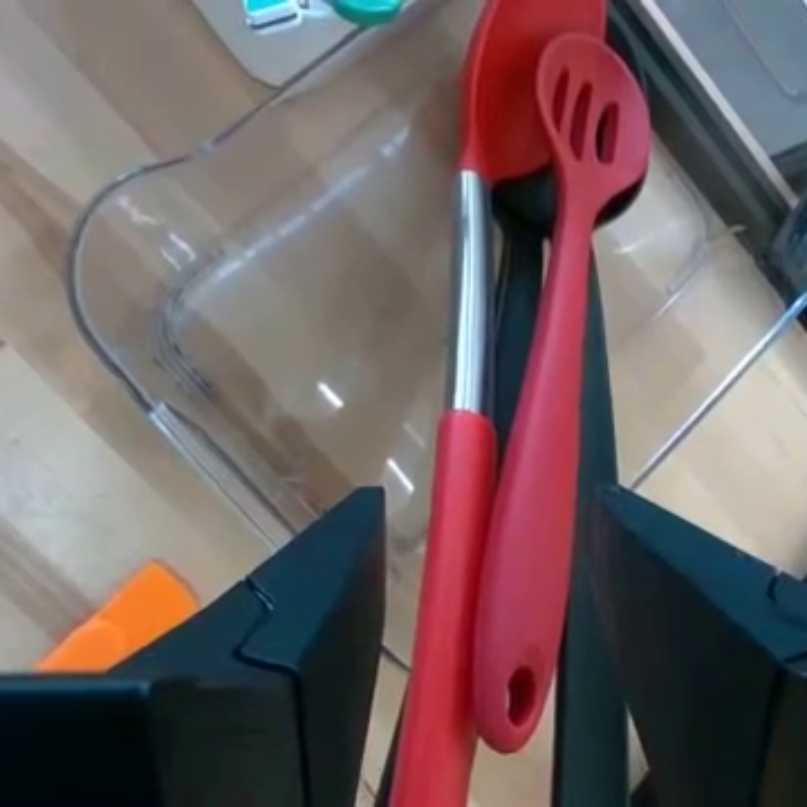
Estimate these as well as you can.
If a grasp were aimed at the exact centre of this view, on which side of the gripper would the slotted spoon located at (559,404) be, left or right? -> right
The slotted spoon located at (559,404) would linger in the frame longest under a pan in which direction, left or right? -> right
